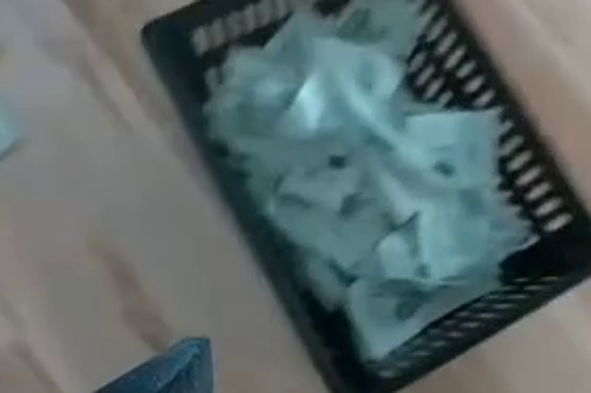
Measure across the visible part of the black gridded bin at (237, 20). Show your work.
True size ≈ 11.3 cm
Edge pixels: (241, 225), (503, 79)
Apparent size = √((503 − 241)² + (225 − 79)²) = 300 px
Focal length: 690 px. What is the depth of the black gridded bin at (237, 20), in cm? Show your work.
Distance = focal length × true size / apparent size = 690 × 11.3 / 300 = 26.0 cm
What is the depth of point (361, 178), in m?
0.253
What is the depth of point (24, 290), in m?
0.273
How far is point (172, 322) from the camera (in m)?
0.276
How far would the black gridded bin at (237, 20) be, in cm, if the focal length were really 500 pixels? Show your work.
Distance = focal length × true size / apparent size = 500 × 11.3 / 300 = 18.8 cm
